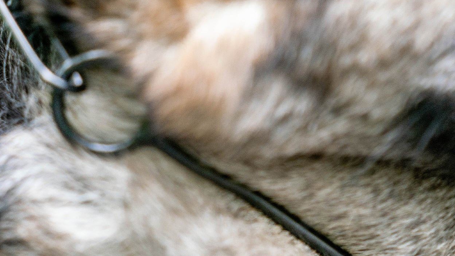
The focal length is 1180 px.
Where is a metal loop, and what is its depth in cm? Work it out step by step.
Location: (93, 145)
Opposite edges: (52, 116), (148, 144)
Size in pixels = √((148 - 52)² + (144 - 116)²) = 100 px
Actual size ≈ 3.3 cm
Depth = focal length × actual size / size in pixels = 1180 × 3.3 / 100 = 38.9 cm
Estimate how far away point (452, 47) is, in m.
0.367
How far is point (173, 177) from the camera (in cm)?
39.4
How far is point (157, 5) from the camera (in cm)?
36.7
